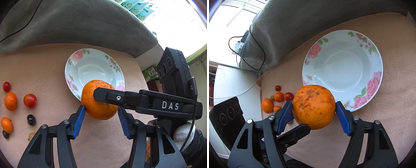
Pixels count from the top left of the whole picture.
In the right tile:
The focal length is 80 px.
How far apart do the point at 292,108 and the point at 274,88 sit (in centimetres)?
28.3

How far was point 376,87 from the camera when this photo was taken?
96 millimetres

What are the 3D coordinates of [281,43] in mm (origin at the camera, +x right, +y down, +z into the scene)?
(-94, -114, 202)

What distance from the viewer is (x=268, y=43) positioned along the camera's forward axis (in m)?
0.208

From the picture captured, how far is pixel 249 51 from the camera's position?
0.684 ft

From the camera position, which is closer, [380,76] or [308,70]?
[380,76]

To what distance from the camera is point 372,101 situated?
116mm

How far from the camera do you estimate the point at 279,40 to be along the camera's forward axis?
0.624 feet

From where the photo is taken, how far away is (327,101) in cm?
10.2

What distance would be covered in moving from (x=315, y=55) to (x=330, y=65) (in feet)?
0.146

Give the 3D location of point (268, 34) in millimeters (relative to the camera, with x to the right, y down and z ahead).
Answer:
(-121, -128, 162)

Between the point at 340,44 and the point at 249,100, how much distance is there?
563 millimetres

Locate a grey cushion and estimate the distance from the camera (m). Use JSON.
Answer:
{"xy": [286, 25], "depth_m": 0.151}

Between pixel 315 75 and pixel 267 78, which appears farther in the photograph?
pixel 267 78

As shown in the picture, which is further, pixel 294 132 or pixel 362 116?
pixel 362 116

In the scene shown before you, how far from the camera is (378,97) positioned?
110mm

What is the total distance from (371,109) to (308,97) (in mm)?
122

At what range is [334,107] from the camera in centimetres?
10.6

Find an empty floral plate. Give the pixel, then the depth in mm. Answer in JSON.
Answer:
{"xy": [312, 51], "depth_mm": 192}
